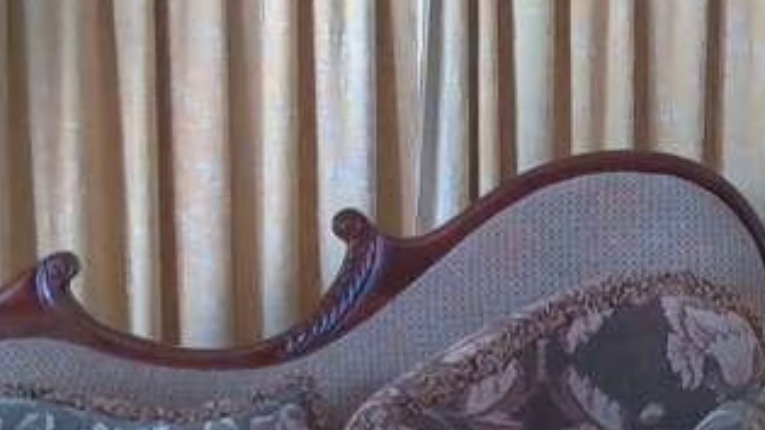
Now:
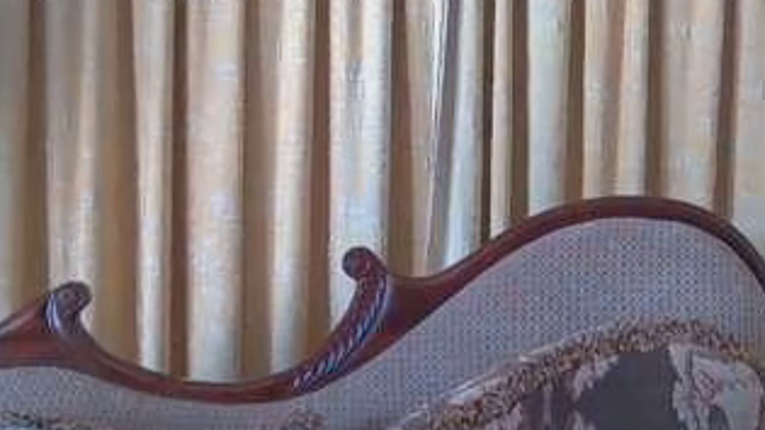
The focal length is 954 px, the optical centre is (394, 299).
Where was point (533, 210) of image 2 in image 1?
[522, 167]
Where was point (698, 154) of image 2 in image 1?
[686, 107]
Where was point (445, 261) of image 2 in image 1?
[435, 220]
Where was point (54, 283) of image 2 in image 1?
[43, 254]
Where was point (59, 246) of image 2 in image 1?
[46, 218]
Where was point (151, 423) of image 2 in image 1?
[146, 391]
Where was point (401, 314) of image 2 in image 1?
[393, 275]
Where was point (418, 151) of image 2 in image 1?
[405, 113]
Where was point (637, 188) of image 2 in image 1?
[626, 142]
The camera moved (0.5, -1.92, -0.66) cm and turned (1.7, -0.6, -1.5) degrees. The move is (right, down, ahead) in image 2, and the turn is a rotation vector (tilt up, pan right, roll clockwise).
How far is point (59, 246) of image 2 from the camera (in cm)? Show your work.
Match in image 1: (46, 218)
Lens distortion: small
With the camera's turn undone = (46, 218) rotated by (-1.7, 0.6, 1.5) degrees = (60, 238)
Parallax in y = 238 - 246 = -8 px, too small to triangulate
Estimated depth ~ 236.9 cm
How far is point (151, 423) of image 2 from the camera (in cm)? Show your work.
Match in image 1: (146, 391)
Lens distortion: small
With the camera's turn undone = (146, 391) rotated by (-1.7, 0.6, 1.5) degrees = (153, 413)
Parallax in y = 413 - 423 = -10 px
Pixels from centre = 413 - 299 = 114 px
Depth = (focal length * move down - pixels from centre * move ahead) / parallax = (954 * (-1.92) - 114 * (-0.66)) / (-10) = (-1831.68 - (-75.24)) / (-10) = -1756.44 / (-10) = 175.6 cm
